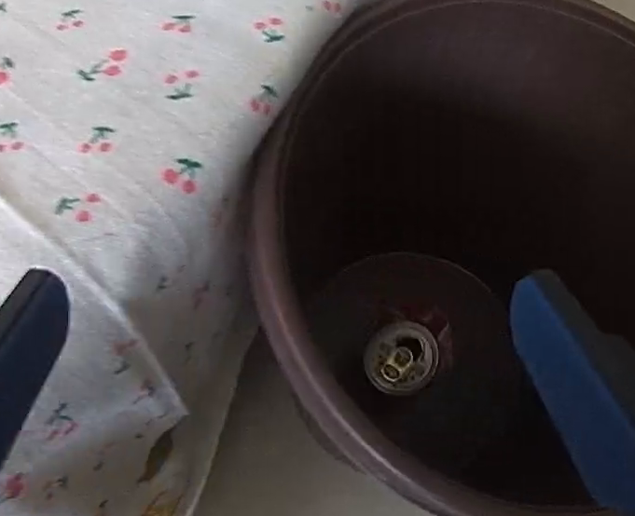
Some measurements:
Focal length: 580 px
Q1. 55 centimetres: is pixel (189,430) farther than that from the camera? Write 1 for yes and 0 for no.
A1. 0

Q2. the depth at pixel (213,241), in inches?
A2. 7.6 inches

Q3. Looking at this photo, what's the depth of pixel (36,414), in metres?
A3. 0.140 metres

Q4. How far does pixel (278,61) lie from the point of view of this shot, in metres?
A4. 0.188 metres

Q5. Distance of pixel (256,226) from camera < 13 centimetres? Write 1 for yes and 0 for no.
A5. 0

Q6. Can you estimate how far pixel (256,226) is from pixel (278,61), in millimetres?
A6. 57 millimetres

